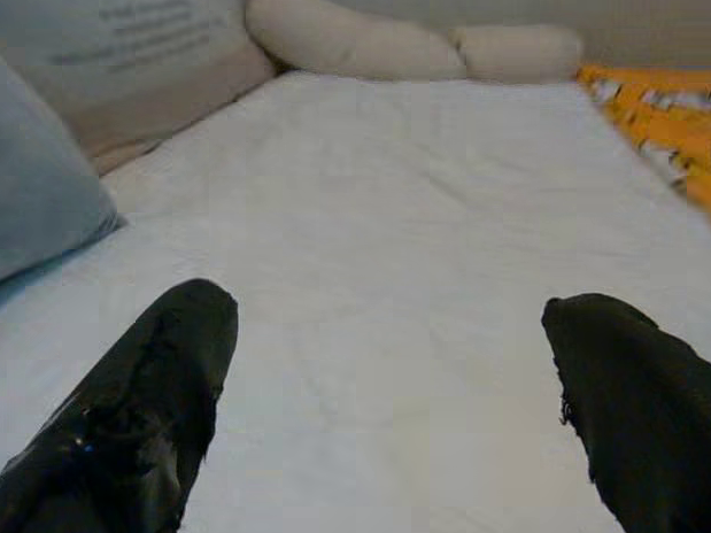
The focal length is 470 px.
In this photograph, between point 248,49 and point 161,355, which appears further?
point 248,49

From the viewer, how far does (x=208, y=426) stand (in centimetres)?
7.9

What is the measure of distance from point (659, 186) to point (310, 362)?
50.8cm

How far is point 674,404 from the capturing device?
0.065m

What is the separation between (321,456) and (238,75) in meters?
0.826

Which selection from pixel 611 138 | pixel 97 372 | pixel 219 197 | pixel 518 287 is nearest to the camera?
pixel 97 372

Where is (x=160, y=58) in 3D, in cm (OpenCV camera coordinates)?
(-29.8, -31.8, 70.5)

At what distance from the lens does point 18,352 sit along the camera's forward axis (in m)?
0.358

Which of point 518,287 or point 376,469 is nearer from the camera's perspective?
point 376,469

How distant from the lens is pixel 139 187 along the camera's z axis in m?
0.591

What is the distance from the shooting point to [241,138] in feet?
2.415

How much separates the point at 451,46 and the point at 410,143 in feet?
1.417

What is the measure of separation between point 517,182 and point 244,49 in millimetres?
647

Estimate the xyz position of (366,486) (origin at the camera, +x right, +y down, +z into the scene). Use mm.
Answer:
(7, 128, 271)

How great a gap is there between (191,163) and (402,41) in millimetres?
591

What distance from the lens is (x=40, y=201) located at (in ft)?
1.416

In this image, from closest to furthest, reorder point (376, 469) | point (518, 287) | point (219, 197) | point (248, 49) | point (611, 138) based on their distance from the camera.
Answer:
point (376, 469)
point (518, 287)
point (219, 197)
point (611, 138)
point (248, 49)

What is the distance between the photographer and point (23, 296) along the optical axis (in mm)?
411

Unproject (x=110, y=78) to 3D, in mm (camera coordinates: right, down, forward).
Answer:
(-326, -250, 616)

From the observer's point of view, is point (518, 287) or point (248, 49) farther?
point (248, 49)

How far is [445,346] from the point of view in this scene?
36.1cm

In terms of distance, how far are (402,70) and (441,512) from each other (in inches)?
36.66

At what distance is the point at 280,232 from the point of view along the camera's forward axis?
500mm
